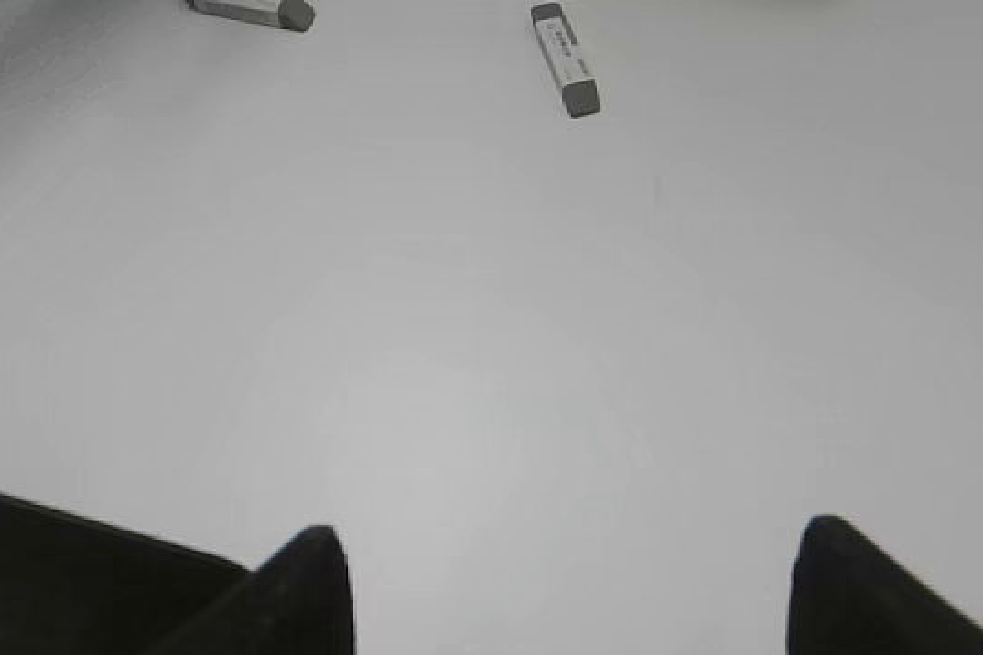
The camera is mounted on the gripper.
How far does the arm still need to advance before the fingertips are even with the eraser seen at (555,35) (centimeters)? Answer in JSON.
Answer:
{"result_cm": 36.8}
